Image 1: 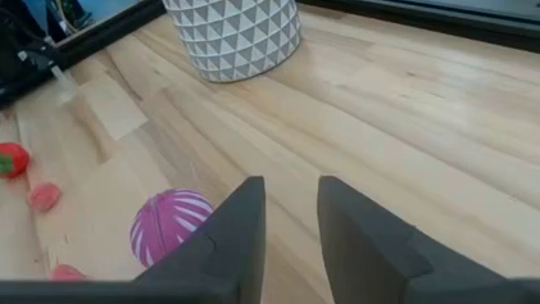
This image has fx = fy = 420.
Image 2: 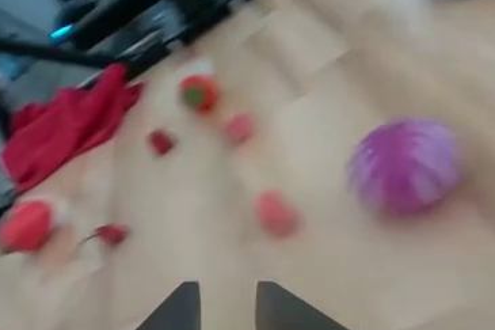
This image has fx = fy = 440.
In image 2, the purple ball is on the right.
